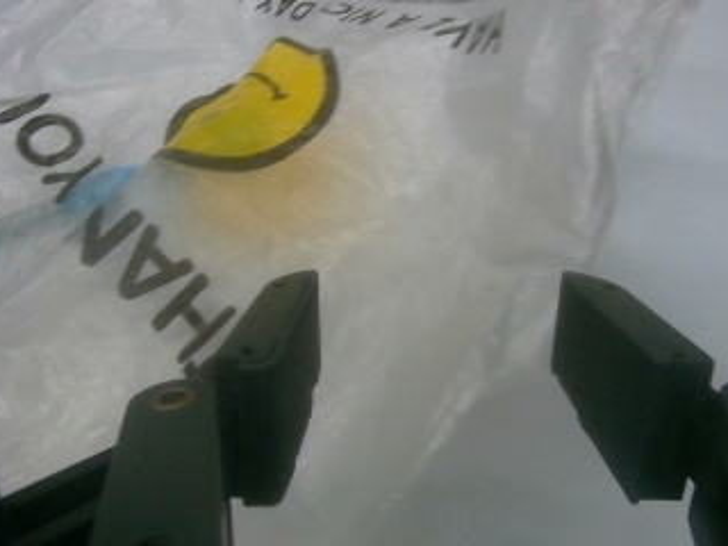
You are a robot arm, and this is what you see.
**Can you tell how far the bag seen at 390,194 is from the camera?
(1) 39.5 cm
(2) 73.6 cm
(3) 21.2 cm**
3

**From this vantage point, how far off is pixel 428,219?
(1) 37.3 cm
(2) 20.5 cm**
2

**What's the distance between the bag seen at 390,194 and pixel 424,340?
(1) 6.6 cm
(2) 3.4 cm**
1

